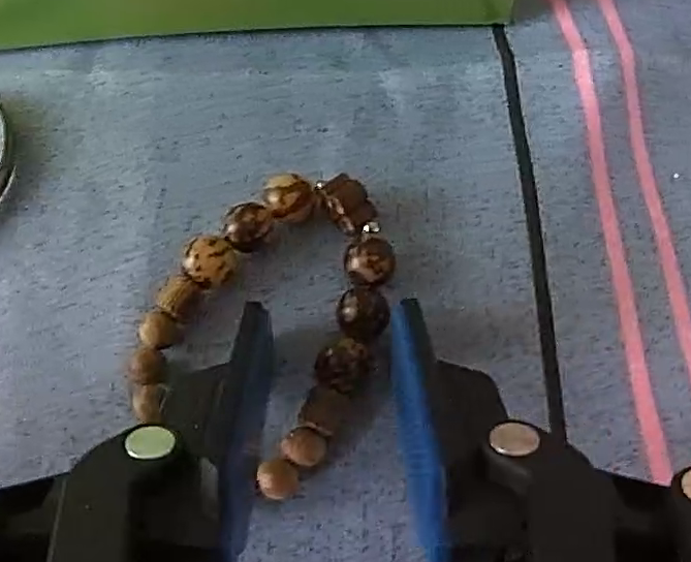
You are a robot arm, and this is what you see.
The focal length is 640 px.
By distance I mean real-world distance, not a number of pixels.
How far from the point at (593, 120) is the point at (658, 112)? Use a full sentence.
The distance of the point at (658, 112) from the point at (593, 120) is about 2.2cm.
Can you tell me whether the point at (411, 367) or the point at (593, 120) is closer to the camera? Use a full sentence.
From the camera's viewpoint, the closer of the point at (411, 367) and the point at (593, 120) is the point at (411, 367).
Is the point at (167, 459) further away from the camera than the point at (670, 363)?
no
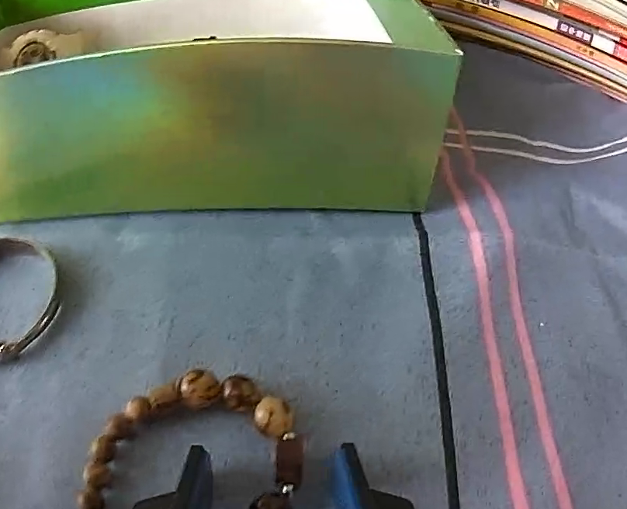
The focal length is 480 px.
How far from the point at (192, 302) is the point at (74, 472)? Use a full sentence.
The distance of the point at (74, 472) from the point at (192, 302) is about 7.0cm.
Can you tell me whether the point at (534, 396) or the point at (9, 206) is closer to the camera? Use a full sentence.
From the camera's viewpoint, the closer of the point at (534, 396) and the point at (9, 206) is the point at (534, 396).
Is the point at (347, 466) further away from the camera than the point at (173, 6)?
no
